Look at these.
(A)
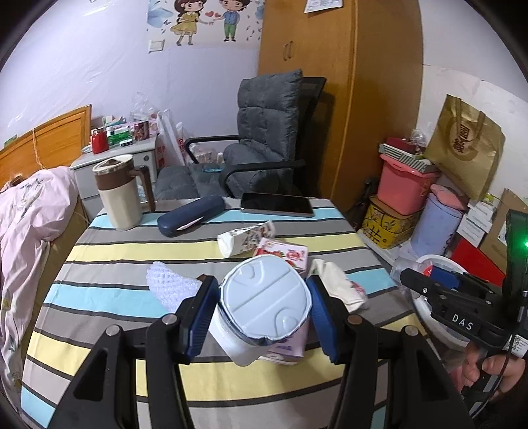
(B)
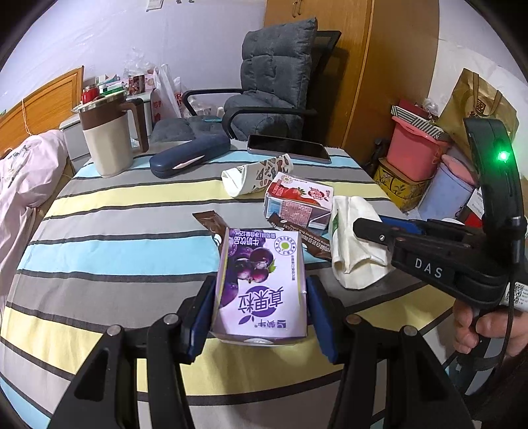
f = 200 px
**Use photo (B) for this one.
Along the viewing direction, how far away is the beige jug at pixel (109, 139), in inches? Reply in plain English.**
Looks like 8.8 inches.

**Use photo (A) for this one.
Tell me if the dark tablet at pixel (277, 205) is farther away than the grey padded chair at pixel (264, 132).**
No.

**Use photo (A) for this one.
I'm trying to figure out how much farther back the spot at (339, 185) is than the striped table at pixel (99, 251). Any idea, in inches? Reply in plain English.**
17.3 inches behind.

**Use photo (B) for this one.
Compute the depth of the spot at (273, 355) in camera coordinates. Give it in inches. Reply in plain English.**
4.9 inches from the camera.

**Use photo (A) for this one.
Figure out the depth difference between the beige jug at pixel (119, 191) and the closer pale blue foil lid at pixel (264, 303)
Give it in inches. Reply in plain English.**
The beige jug at pixel (119, 191) sits 7.7 inches further back.

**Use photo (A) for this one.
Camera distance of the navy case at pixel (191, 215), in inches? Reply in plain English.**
Close to 14.2 inches.

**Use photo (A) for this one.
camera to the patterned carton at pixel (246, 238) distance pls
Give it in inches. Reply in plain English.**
Approximately 11.2 inches.

